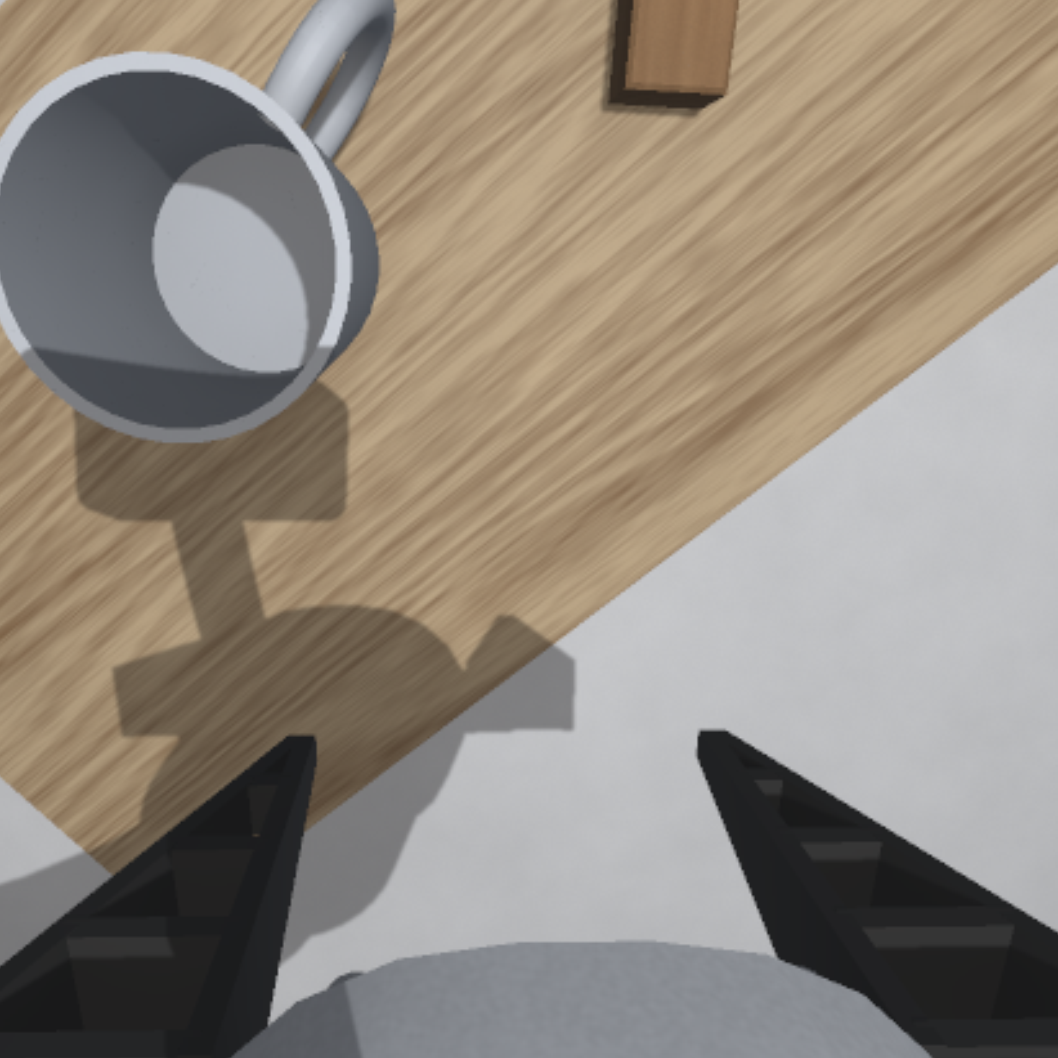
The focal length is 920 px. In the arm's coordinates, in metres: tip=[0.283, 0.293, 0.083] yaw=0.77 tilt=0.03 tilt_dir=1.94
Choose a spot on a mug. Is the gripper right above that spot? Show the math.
Mug: at (189, 227)
Spot straight below the gripper: (464, 492)
Gap right in the image ≈ -0.083 m
Gap up in the image ≈ 0.085 m
Image right, in the arm's axes = (cos(yaw), sin(yaw)) = (cos(0.77), sin(0.77)) = (0.718, 0.696)
Image up, in the arm's axes = (-sin(yaw), cos(yaw)) = (-0.696, 0.718)
Move = gap right × image right + gap up × image up = -0.083 × (0.718, 0.696) + 0.085 × (-0.696, 0.718) = (-0.119, 0.003) m
Goal = tip + move = (0.283, 0.293) + (-0.119, 0.003) = (0.164, 0.296) m
Distance to move = √((-0.119)² + 0.003²) = 0.119 m
Lined up (within 0.02 m)? 0.119 ≥ 0.02, so no
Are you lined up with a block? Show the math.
Block: at (675, 34)
Spot straight below the gripper: (464, 492)
Gap right in the image ≈ 0.057 m
Gap up in the image ≈ 0.130 m
Image right, in the arm's axes = (cos(yaw), sin(yaw)) = (cos(0.77), sin(0.77)) = (0.718, 0.696)
Image up, in the arm's axes = (-sin(yaw), cos(yaw)) = (-0.696, 0.718)
Move = gap right × image right + gap up × image up = 0.057 × (0.718, 0.696) + 0.130 × (-0.696, 0.718) = (-0.050, 0.133) m
Goal = tip + move = (0.283, 0.293) + (-0.050, 0.133) = (0.233, 0.426) m
Distance to move = √((-0.050)² + 0.133²) = 0.142 m
Lined up (within 0.02 m)? 0.142 ≥ 0.02, so no
